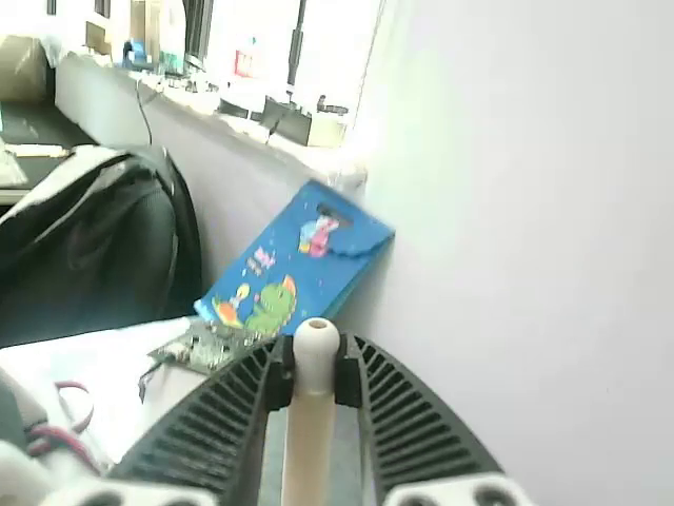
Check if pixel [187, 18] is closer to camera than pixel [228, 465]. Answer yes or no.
No.
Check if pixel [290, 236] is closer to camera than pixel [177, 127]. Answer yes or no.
Yes.
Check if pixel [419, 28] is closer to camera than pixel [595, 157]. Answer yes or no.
No.
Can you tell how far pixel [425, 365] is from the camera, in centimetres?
60.8 cm.
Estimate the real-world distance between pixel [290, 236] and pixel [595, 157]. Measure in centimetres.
40.2 cm.
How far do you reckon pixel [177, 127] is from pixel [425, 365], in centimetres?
78.8 cm.
